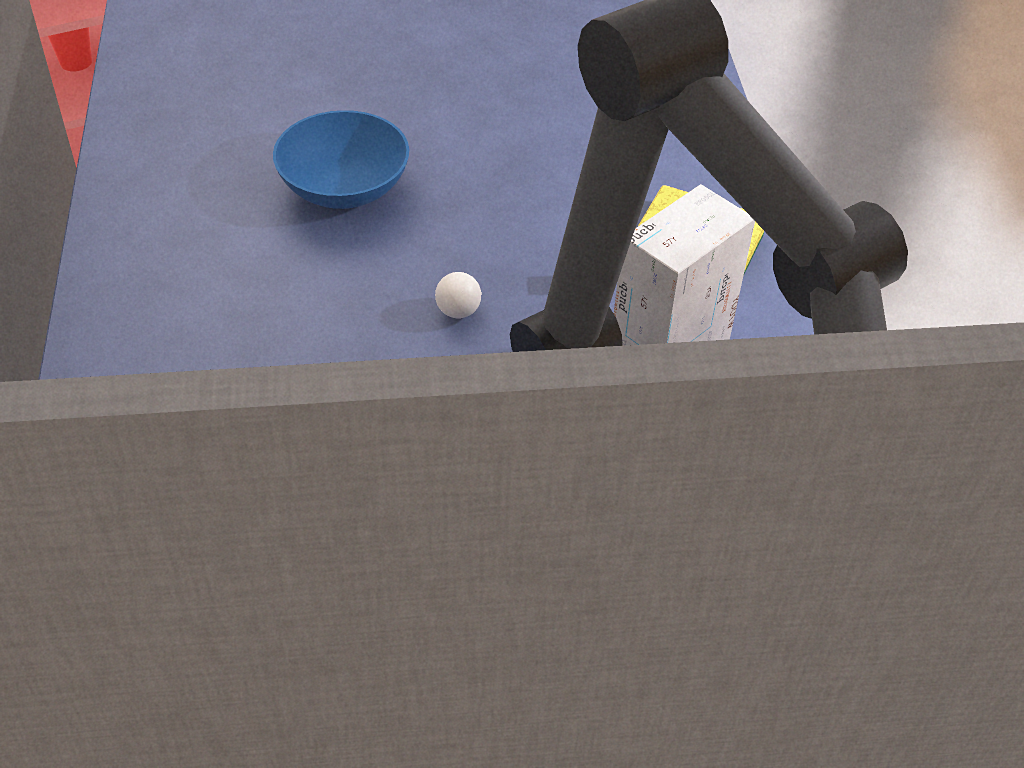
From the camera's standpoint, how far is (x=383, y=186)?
4.224 ft

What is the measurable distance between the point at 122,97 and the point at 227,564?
1.012m

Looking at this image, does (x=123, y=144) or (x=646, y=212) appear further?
(x=123, y=144)

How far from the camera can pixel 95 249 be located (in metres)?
1.279

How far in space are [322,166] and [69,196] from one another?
557 mm

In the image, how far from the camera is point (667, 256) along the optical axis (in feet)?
3.443

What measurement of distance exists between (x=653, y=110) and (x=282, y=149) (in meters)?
0.630

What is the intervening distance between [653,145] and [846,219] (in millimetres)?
146

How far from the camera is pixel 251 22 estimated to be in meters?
1.544

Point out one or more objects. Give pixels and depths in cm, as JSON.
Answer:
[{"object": "ball", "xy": [458, 295], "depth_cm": 119.8}]

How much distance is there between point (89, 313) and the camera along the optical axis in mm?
1221

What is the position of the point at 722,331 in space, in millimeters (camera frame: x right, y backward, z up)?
(187, -1169, 47)

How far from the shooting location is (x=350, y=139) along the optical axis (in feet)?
4.502

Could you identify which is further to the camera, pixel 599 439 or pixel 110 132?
pixel 110 132

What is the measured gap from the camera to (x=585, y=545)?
576 mm

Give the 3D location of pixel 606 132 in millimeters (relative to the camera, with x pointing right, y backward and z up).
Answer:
(59, -821, 157)

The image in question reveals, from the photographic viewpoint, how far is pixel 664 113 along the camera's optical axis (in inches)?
31.20

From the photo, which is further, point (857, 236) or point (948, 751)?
point (857, 236)
